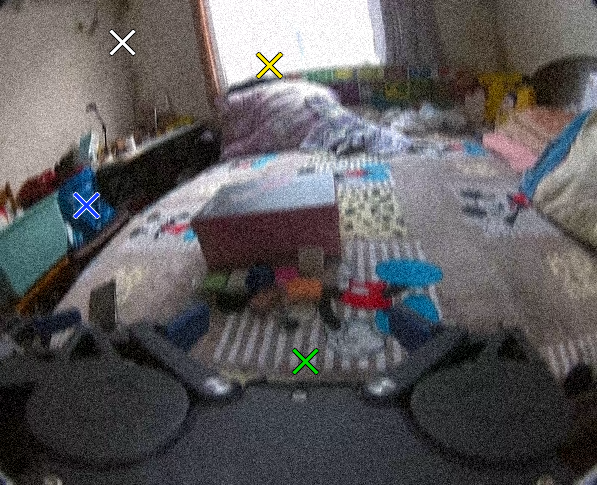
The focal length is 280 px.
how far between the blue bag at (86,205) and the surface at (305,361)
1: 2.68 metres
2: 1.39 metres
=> 2
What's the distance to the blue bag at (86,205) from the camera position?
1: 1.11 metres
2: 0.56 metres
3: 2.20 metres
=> 1
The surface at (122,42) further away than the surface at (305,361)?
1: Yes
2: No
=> 1
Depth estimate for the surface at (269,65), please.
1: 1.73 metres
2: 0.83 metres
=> 1
